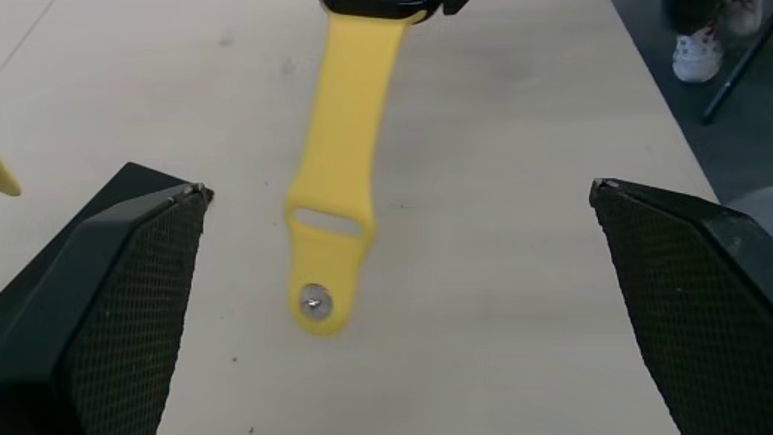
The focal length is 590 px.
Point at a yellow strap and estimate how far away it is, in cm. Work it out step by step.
Pixel: (333, 183)
Edge pixels: (304, 327), (376, 19)
Size in pixels = √((376 - 304)² + (327 - 19)²) = 316 px
Real size ≈ 8.6 cm
Depth = focal length × real size / size in pixels = 590 × 8.6 / 316 = 16.1 cm
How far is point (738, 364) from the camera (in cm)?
6.6
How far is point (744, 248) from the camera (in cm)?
6.9
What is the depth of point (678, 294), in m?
0.077
